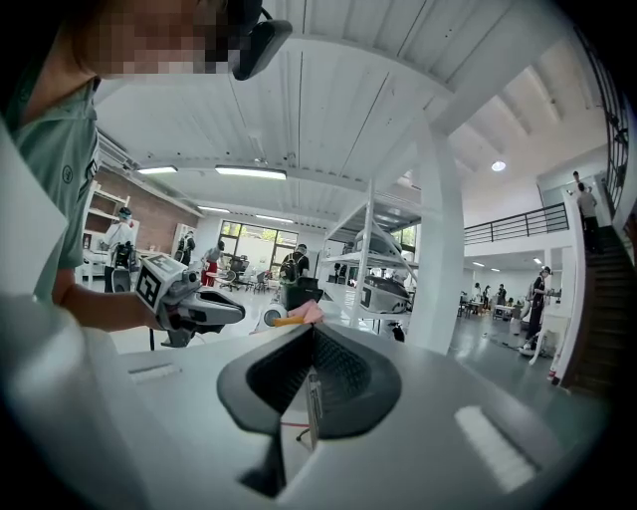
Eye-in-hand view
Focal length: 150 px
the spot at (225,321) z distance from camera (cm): 19
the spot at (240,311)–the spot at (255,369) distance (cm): 18
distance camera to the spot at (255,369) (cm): 6
